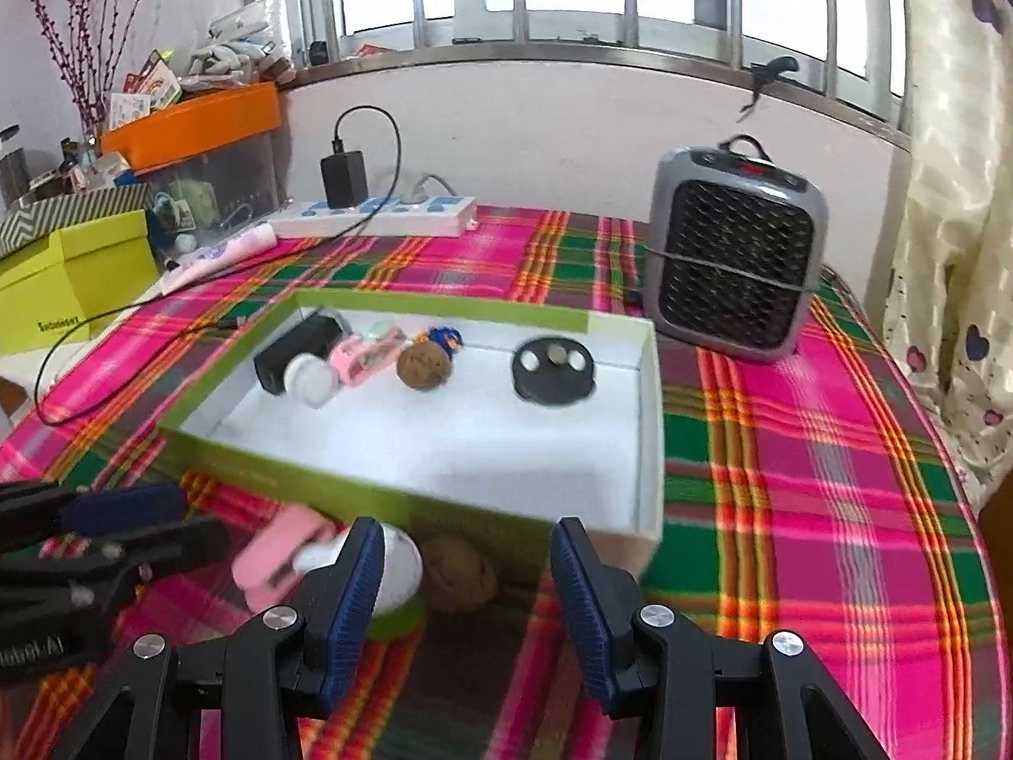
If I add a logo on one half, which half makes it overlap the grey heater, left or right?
right
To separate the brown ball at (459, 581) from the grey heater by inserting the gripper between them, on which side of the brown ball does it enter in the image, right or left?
right
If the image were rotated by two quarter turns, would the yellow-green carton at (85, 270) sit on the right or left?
right
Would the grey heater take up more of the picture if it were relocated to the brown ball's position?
yes
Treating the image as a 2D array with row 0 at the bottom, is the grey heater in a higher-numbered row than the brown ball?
yes
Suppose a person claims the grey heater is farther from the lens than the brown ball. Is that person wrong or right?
right
